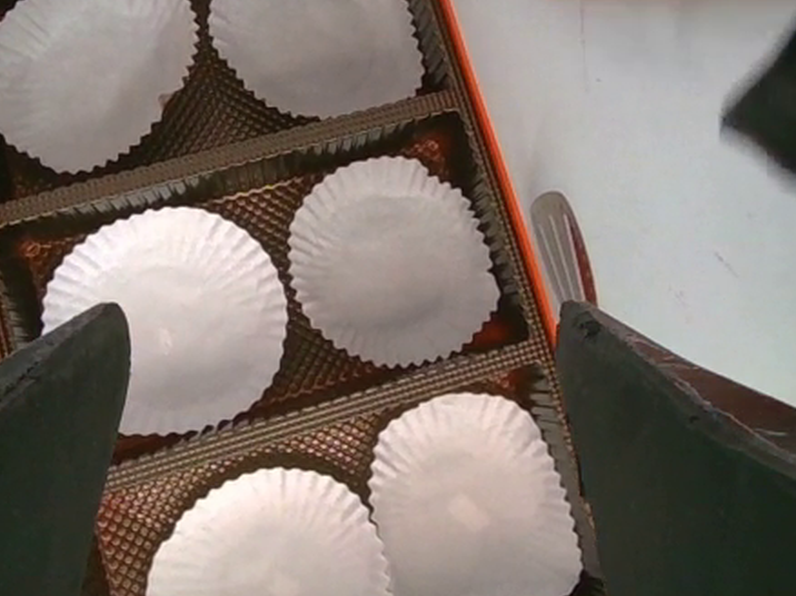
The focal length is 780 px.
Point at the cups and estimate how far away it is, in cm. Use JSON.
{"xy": [338, 326], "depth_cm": 31.6}
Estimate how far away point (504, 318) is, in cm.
31.9
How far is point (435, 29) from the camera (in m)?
0.314
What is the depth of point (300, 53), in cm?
33.6
